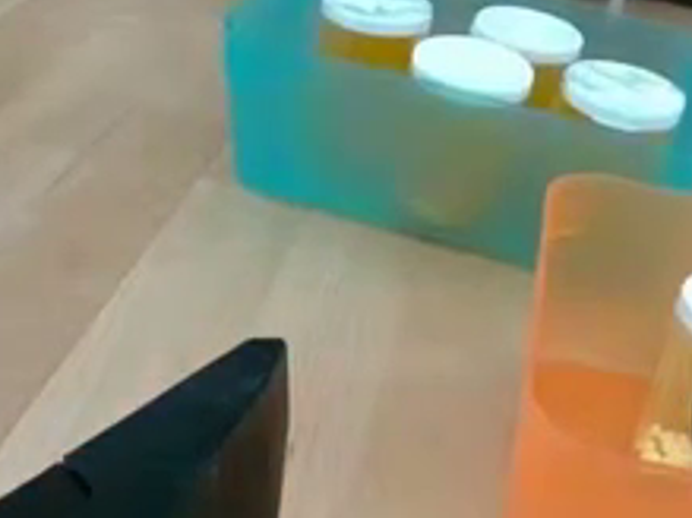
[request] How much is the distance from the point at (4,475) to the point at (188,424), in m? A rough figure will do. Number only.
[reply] 0.21
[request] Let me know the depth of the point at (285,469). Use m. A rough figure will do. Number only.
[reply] 0.29
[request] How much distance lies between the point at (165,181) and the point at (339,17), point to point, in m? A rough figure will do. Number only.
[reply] 0.09
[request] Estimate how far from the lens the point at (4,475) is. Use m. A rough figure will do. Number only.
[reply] 0.27
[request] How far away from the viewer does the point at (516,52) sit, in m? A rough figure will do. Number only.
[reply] 0.39
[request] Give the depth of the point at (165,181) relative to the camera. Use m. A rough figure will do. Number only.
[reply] 0.41
